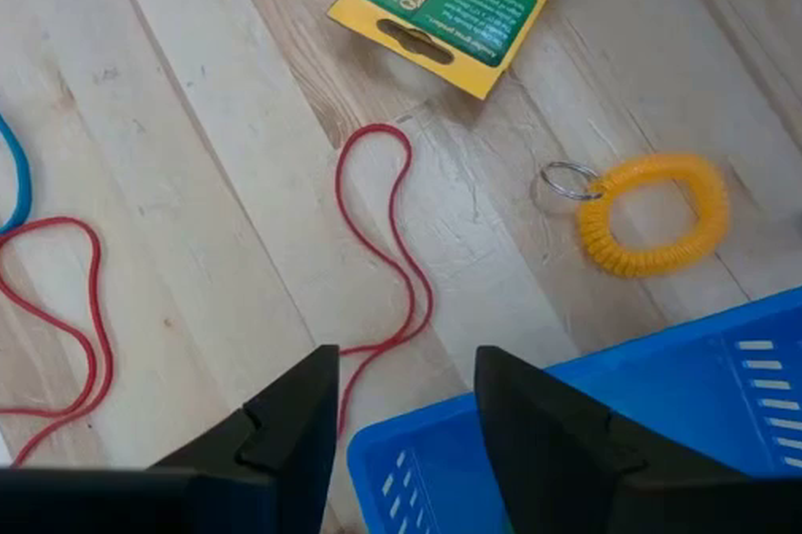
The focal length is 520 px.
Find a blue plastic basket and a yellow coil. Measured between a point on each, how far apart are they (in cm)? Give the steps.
Blue plastic basket: pixel (742, 383), depth ≈ 18.9 cm
Yellow coil: pixel (688, 169), depth ≈ 19.6 cm
Difference in the image plane ≈ 8.2 cm
Depth difference = 19.6 - 18.9 = 0.7 cm
Straight-line distance = √(difference in the image plane² + depth difference²) = √(8.2² + 0.7²) = 8.2 cm
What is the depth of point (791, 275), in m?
0.194
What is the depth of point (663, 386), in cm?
19.3
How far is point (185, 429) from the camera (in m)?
0.206
